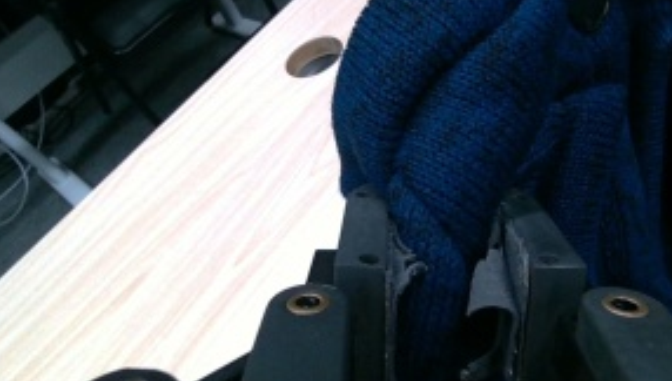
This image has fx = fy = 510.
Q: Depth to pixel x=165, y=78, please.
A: 199.4 cm
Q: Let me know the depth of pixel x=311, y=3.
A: 48.7 cm
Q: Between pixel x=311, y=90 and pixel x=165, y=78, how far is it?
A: 173.9 cm
